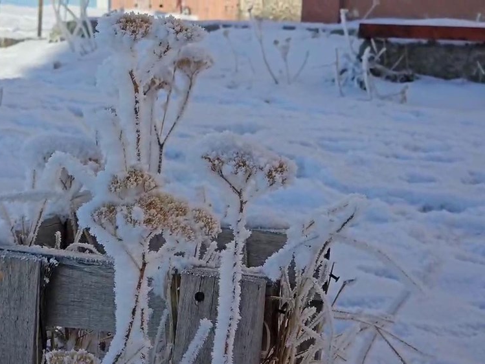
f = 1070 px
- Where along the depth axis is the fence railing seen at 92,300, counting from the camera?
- 1.55 m
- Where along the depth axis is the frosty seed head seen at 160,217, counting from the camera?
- 1.20 m
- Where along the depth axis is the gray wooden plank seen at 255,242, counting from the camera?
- 1.85 m
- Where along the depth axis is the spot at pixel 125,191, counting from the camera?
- 1.22 m
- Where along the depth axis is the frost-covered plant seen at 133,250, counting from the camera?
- 1.25 m
